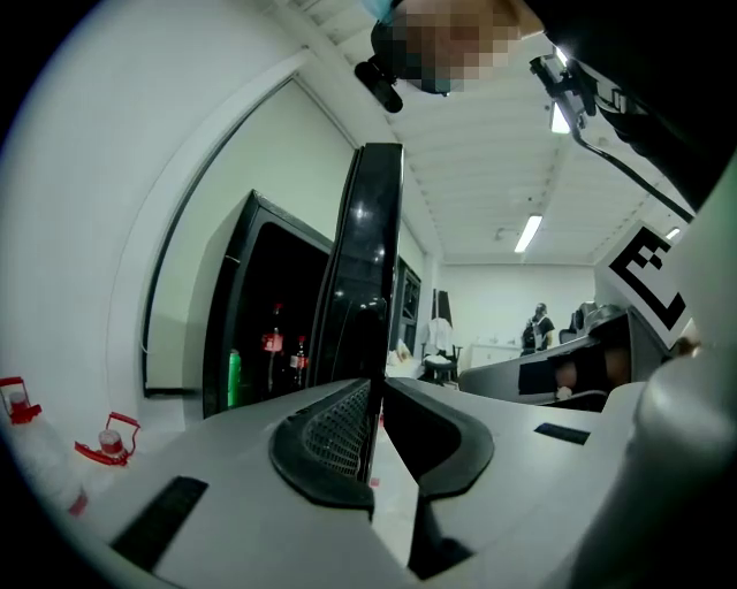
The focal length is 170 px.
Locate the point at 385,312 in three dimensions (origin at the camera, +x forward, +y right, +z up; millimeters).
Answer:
(109, 9, -12)

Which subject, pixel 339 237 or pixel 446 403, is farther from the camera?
pixel 339 237

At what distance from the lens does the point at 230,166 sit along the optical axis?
669mm

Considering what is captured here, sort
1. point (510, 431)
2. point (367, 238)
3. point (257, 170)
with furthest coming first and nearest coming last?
1. point (257, 170)
2. point (367, 238)
3. point (510, 431)

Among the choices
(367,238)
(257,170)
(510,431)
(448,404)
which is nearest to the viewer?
(510,431)

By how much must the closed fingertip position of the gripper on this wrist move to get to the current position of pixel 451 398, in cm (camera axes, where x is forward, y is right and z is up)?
(-3.8, 3.1, 0.3)

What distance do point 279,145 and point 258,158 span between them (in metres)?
0.219

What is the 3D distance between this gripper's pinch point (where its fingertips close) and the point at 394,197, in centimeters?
12.7

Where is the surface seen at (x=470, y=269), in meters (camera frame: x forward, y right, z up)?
(3.803, 2.355, 0.565)

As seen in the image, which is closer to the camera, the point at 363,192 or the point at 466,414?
the point at 466,414

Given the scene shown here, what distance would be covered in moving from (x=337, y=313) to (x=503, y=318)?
432.3 cm

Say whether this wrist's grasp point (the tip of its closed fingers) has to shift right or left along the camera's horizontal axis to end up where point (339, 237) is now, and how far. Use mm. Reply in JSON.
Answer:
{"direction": "left", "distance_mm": 31}

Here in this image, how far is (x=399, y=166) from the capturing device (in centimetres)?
12.5

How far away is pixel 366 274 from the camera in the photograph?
112mm

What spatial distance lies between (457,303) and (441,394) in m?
4.157

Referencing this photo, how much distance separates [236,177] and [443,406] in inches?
48.02

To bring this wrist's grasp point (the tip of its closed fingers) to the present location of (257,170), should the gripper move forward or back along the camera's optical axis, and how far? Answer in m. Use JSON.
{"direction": "forward", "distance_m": 0.695}

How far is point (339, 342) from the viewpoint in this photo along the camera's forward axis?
0.353 ft

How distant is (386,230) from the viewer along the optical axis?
0.383 feet

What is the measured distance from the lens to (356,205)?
0.400 ft

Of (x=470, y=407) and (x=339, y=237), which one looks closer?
(x=470, y=407)

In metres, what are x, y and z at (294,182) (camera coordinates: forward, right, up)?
(1.023, -0.532, 0.768)

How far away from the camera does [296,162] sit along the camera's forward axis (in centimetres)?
102.3

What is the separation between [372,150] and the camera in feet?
0.425

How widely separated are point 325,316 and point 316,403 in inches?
2.16

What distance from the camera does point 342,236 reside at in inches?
4.71

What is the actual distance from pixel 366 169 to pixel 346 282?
0.098 metres
